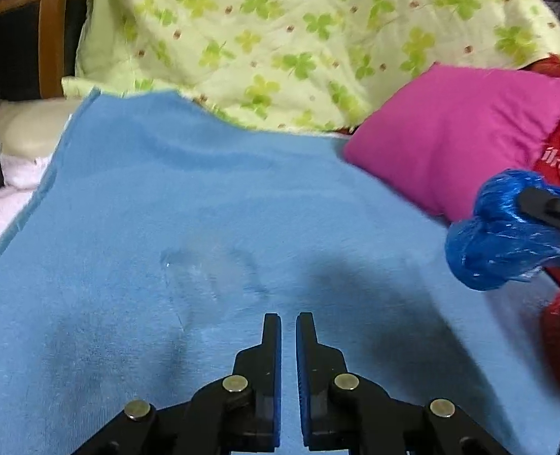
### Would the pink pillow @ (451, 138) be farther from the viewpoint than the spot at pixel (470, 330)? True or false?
true

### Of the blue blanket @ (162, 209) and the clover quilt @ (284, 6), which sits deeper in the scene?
the clover quilt

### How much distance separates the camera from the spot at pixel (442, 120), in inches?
17.7 in

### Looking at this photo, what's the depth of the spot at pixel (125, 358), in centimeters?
21.8 cm

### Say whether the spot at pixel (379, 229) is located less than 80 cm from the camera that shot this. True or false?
true

